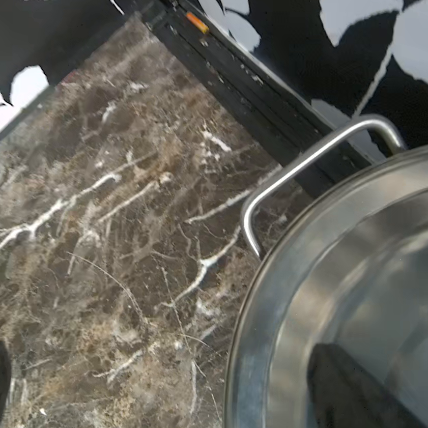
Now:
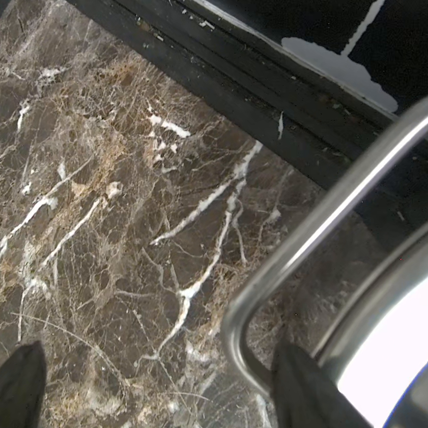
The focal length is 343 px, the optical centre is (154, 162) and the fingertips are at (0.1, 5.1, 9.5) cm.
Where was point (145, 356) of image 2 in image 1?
[164, 303]
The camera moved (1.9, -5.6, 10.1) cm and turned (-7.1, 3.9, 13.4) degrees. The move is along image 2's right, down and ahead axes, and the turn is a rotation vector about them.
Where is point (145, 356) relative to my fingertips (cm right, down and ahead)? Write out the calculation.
Match in image 1: (164, 303)
Lens distortion: small
Corrected for the turn = (164, 303) rotated by (7.1, -3.9, -13.4) degrees = (167, 252)
Shift in y = 252 - 356 = -104 px
Pixels from centre = 252 - 162 = 90 px
Depth = (focal length * move down - pixels from centre * move ahead) / shift = (343 * (-5.6) - 90 * 10.1) / (-104) = (-1920.8 - 909) / (-104) = -2829.8 / (-104) = 27.2 cm
Right of the camera: about -0.7 cm
Down from the camera: about 14.3 cm
From the fingertips = (right, down, depth) - fingertips = (-0.7, 14.3, 27.2) - (0.1, 5.1, 9.5) = (-0.8, 9.2, 17.7) cm
Is that point where the fingertips would close? no
